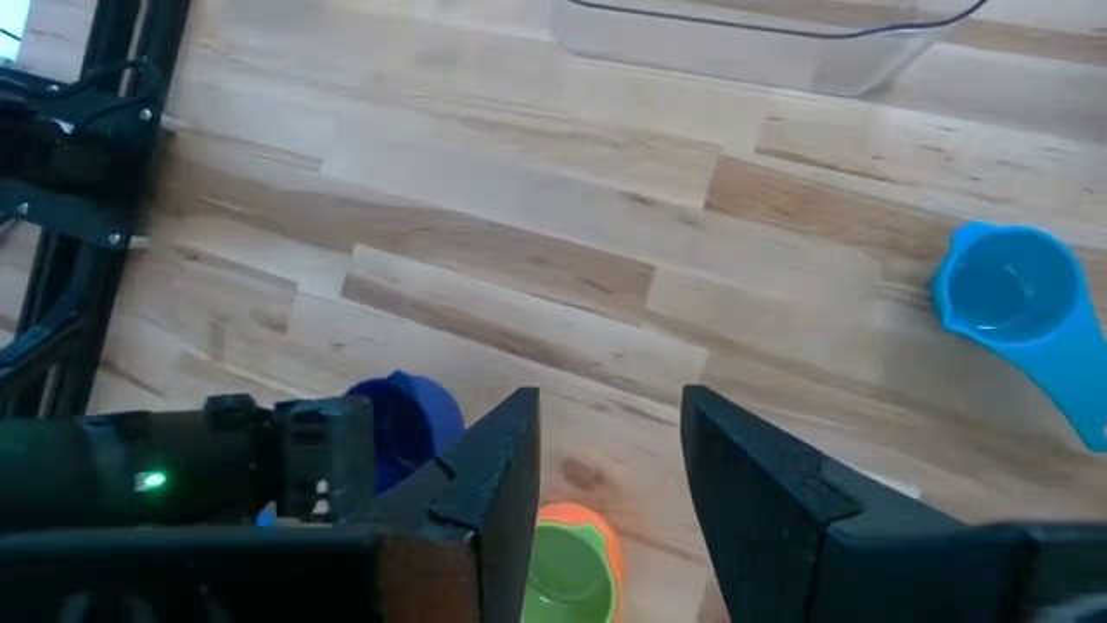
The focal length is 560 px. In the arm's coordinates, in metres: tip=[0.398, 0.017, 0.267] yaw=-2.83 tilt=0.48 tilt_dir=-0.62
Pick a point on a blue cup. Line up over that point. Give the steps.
Blue cup: at (1012, 300)
Spot straight below the gripper: (704, 350)
Offset right in the image ≈ 0.170 m
Offset up in the image ≈ 0.031 m
Image right, in the arm's axes = (cos(yaw), sin(yaw)) = (cos(-2.83), sin(-2.83)) = (-0.952, -0.307)
Image up, in the arm's axes = (-sin(yaw), cos(yaw)) = (0.307, -0.952)
Move = offset right * image right + offset up * image up = 0.170 * (-0.952, -0.307) + 0.031 * (0.307, -0.952) = (-0.152, -0.082) m
New position = tip + move = (0.398, 0.017) + (-0.152, -0.082) = (0.246, -0.065) m
Length of the move = sqrt((-0.152)^2 + (-0.082)^2) = 0.173 m
Lined up already (within 0.02 m)? 0.173 >= 0.02, so no
